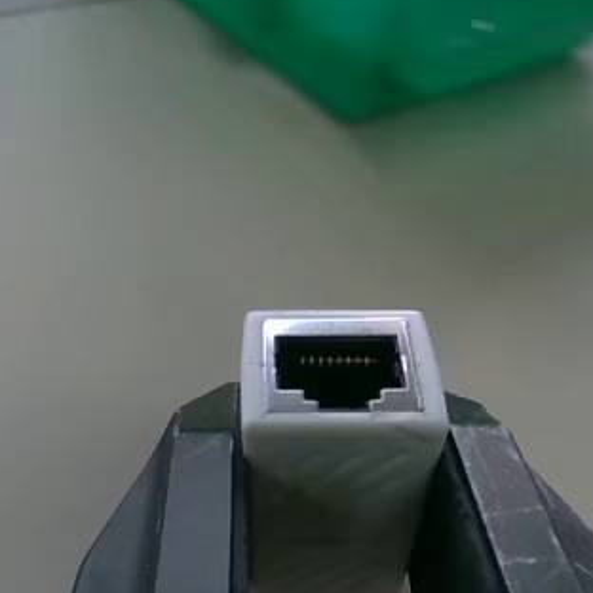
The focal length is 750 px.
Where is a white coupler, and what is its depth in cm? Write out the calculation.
Position in the image: (335, 415)
Edges: (244, 455), (438, 455)
Size in the image = 438 - 244 = 194 px
True size: about 1.9 cm
Distance from the camera = focal length * true size / size in the image = 750 * 1.9 / 194 = 7.3 cm
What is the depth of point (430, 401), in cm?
7.5
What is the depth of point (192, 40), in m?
0.201
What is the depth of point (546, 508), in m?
0.068
